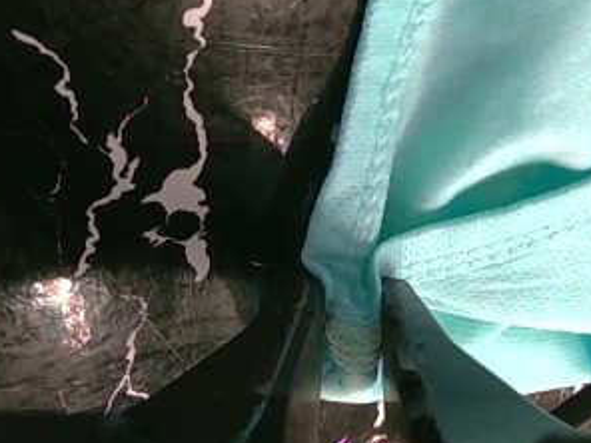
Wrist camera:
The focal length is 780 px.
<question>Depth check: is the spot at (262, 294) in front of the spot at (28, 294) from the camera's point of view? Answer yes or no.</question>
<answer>No</answer>
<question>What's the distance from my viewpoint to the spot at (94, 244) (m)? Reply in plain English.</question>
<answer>Around 0.120 m.</answer>
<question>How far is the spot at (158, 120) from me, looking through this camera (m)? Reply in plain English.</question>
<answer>0.111 m from the camera.</answer>
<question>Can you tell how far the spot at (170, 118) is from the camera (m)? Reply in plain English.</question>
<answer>Depth: 0.112 m.</answer>
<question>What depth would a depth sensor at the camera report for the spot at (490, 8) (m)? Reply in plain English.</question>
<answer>Close to 0.124 m.</answer>
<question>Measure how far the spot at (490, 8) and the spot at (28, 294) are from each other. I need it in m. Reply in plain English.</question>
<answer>Straight line: 0.085 m.</answer>
